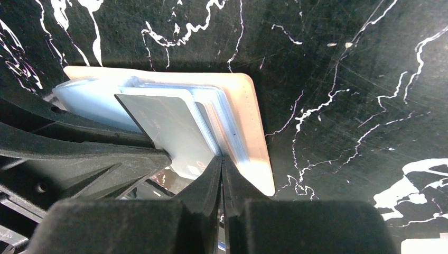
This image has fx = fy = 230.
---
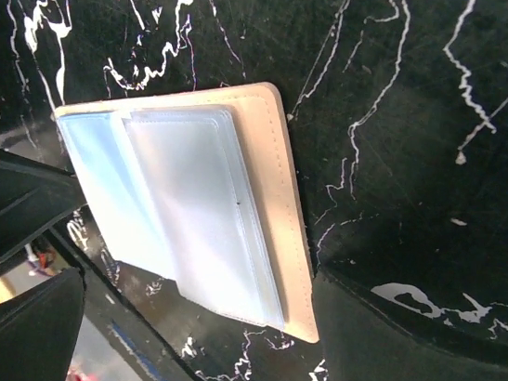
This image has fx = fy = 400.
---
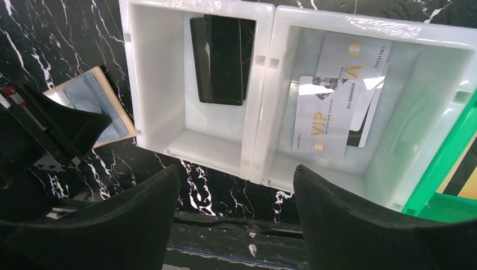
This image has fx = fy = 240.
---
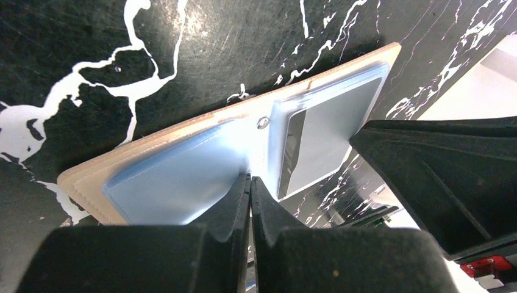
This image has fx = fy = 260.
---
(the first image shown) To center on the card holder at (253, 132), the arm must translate right.
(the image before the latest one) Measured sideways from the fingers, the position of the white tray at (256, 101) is 1.5 cm right.
